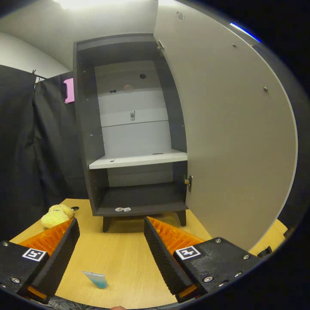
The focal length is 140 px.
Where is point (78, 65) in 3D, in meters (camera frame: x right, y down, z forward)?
(-0.108, -0.175, 0.162)

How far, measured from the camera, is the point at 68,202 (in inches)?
11.24

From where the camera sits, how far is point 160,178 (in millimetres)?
299

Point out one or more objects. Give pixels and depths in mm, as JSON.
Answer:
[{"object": "yellow toy", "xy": [57, 215], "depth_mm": 178}, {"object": "cabinet", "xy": [131, 129], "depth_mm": 299}]

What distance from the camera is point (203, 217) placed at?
0.141 meters

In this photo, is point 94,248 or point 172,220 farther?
point 172,220

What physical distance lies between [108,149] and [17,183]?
1.139 ft

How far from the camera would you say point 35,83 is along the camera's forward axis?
1.339 feet

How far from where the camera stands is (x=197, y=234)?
185mm

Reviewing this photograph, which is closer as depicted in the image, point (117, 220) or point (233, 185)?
point (233, 185)

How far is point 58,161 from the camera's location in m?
0.400

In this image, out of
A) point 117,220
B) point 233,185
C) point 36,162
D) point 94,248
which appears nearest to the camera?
point 233,185

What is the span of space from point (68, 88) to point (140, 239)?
65.4 centimetres

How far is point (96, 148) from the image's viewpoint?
23.3cm

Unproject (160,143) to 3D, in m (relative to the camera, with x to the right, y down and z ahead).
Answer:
(0.011, -0.028, 0.307)

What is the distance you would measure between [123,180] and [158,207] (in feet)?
0.406

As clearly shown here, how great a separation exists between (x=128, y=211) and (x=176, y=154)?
11.9cm

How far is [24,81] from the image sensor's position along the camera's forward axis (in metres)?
0.335
